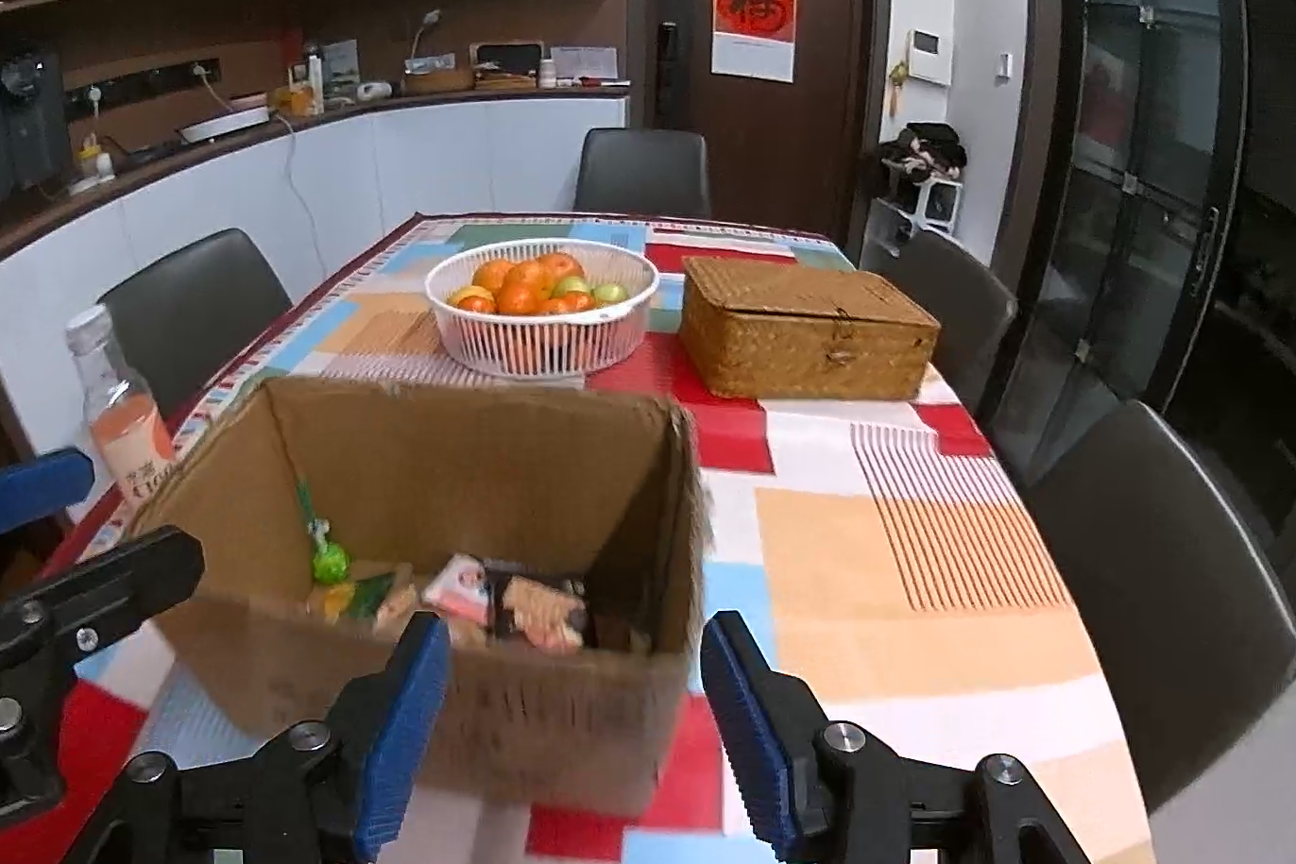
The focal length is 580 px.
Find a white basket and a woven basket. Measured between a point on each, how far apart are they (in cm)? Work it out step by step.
White basket: at (511, 347), depth ≈ 54.3 cm
Woven basket: at (763, 330), depth ≈ 50.2 cm
Difference in the image plane ≈ 23.2 cm
Depth difference = 54.3 - 50.2 = 4.1 cm
Straight-line distance = sqrt(difference in the image plane^2 + depth difference^2) = sqrt(23.2^2 + 4.1^2) = 23.6 cm
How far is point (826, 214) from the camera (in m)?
2.158
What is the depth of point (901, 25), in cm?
144.0
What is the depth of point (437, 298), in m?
0.609
